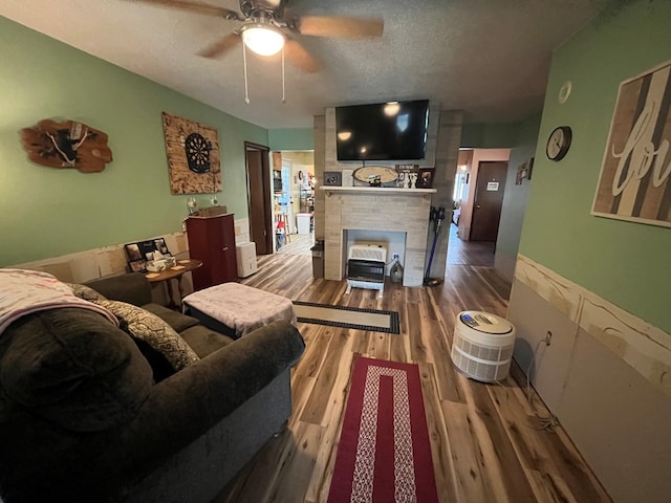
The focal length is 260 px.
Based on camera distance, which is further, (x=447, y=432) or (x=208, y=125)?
(x=208, y=125)

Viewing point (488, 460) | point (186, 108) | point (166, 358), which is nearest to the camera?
point (166, 358)

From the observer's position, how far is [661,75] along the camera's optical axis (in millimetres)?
1104

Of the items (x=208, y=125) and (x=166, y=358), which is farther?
(x=208, y=125)

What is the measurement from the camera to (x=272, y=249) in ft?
17.5

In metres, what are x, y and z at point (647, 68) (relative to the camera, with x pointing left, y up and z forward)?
(-1.42, 0.83, 1.17)

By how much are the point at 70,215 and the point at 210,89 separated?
1.81 meters

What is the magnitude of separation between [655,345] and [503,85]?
2571mm

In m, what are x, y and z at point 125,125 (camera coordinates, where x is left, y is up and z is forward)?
(1.94, 1.17, 2.38)

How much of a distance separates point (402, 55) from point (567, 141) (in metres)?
1.33

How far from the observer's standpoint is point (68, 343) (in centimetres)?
70

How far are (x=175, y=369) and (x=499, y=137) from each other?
4.99 meters

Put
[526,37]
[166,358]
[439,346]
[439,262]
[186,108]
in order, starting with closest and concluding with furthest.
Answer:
[166,358]
[526,37]
[439,346]
[186,108]
[439,262]

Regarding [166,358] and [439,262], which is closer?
[166,358]

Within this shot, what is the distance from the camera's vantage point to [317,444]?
1427mm

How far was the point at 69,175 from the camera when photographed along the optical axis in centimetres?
202

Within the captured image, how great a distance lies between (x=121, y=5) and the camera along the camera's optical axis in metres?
1.51

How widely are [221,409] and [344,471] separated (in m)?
0.75

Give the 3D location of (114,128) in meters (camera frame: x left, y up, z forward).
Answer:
(1.97, 1.10, 2.31)

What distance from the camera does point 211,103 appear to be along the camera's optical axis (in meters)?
3.27

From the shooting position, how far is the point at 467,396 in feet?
5.83

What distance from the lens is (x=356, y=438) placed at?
145 cm

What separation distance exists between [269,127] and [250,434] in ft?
15.3
